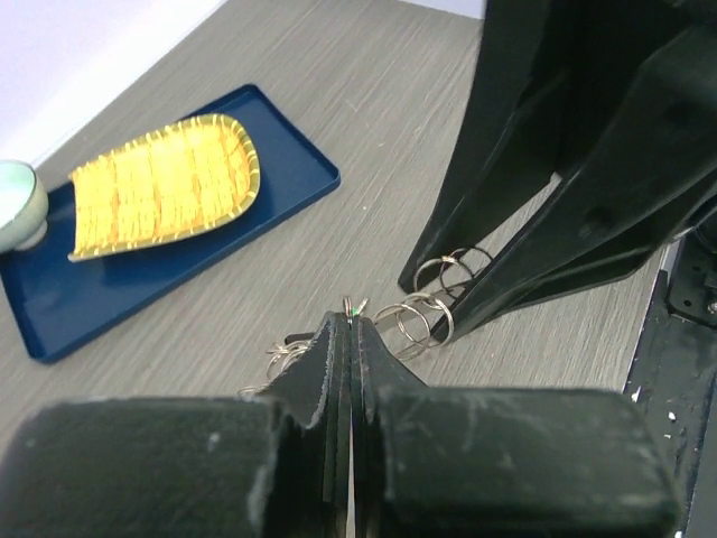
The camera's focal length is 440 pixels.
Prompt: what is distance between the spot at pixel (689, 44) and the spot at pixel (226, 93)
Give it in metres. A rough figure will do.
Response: 0.57 m or so.

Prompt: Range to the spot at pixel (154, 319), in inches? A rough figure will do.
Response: Estimated at 17 in.

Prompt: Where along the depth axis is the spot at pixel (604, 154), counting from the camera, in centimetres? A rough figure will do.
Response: Estimated at 10 cm.

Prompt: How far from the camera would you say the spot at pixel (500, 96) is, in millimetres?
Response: About 123 mm.

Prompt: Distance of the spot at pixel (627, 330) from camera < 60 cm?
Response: yes

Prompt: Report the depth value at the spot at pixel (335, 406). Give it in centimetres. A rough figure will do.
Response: Somewhere near 8 cm.

